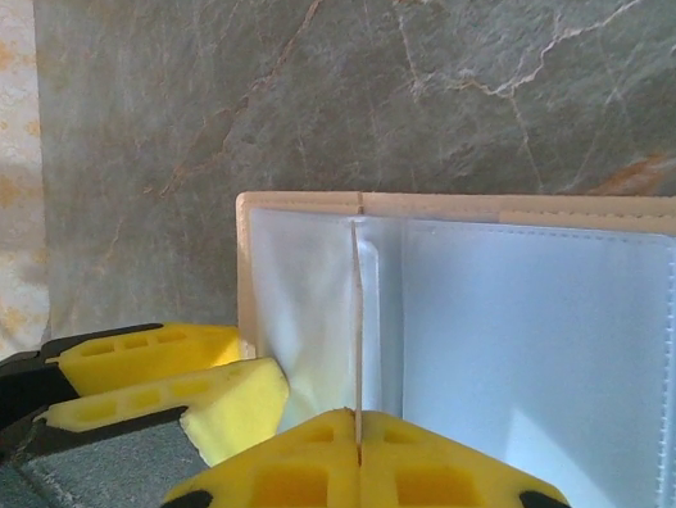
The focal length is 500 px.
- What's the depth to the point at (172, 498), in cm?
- 6.4 cm
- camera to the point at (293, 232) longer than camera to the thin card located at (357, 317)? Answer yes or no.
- yes
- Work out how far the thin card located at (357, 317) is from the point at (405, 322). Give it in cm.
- 1.5 cm
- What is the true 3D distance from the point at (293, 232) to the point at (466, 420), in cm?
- 7.6 cm
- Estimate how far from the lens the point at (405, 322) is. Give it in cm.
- 12.4 cm
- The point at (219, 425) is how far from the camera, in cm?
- 13.5 cm
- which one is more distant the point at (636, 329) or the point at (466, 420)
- the point at (466, 420)
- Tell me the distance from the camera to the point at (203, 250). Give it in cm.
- 22.5 cm
